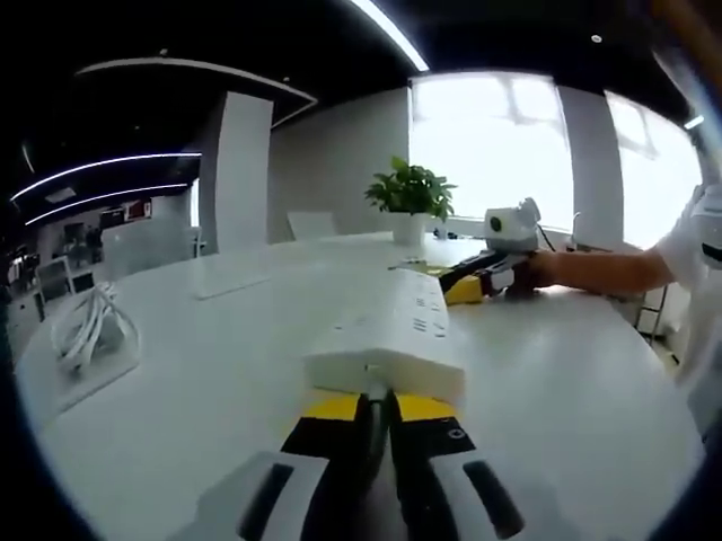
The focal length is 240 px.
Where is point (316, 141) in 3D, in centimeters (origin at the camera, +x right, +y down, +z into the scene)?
(-72.9, -186.2, 268.3)

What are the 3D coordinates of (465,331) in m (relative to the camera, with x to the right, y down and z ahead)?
(0.087, 0.046, 0.208)

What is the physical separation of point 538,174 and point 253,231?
3.066 m

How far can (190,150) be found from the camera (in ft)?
8.984

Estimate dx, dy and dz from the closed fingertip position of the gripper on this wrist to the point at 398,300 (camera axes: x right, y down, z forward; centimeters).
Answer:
(2.1, -3.9, 3.8)

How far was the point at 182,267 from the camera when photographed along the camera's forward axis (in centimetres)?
52.8

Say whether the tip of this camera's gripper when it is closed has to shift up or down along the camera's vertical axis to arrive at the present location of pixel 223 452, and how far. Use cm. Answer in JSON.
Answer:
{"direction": "down", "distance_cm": 3.2}

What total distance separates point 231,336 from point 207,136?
3.154 metres

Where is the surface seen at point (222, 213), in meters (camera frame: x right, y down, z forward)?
(-1.581, -0.737, 2.098)

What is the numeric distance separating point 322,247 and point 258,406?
29.04 inches

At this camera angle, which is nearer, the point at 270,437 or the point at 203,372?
the point at 270,437

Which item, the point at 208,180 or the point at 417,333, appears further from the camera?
the point at 208,180

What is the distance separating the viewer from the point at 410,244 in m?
0.916

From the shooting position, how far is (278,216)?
3275mm

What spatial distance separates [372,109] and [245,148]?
152.0 centimetres

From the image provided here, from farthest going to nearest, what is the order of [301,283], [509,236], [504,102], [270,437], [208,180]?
[208,180] → [504,102] → [301,283] → [509,236] → [270,437]

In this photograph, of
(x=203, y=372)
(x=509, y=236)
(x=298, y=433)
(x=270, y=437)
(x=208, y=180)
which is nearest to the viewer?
(x=298, y=433)

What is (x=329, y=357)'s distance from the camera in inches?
4.25

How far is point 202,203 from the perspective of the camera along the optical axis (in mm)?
2197

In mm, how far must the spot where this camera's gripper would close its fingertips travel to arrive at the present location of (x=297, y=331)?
109

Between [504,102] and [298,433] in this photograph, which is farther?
[504,102]

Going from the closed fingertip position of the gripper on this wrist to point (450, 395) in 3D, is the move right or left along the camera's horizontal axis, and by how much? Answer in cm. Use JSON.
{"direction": "right", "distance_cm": 4.2}

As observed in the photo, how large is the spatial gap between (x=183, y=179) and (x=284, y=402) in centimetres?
563.3

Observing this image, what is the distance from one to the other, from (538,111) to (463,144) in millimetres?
961

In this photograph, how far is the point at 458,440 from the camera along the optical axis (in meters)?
0.068

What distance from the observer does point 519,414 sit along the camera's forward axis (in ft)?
0.333

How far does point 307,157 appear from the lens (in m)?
2.807
